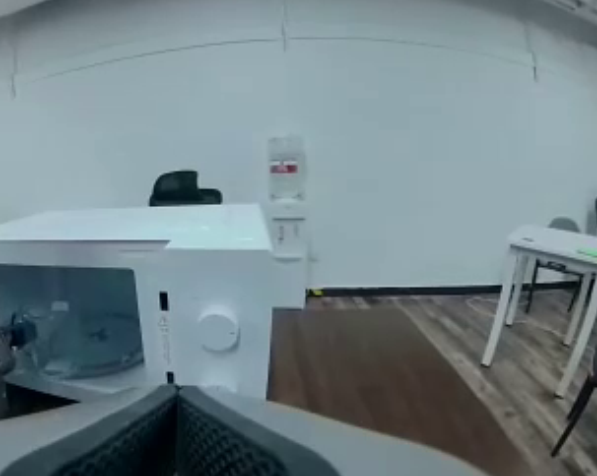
the depth at the point at (58,394)?
1: 0.51 m
2: 0.29 m
2

Let me know the depth of the point at (428,36).
1: 7.71 m
2: 4.30 m
3: 2.40 m
3

Can you estimate how far the point at (436,128) is from the point at (24,150)?
1: 2.13 m
2: 3.78 m
2

I need to know which is nearer the camera, the point at (278,345) or the point at (24,150).
1: the point at (24,150)
2: the point at (278,345)
2

The point at (359,303) or the point at (152,152): which one is farther away from the camera?
1: the point at (152,152)
2: the point at (359,303)
2

Report the depth value at the point at (436,128).
1: 1.75 m
2: 1.20 m
3: 2.56 m
4: 3.73 m
3

So how far is the point at (58,394) from the point at (152,152)?
1: 2.33 m
2: 4.07 m
1

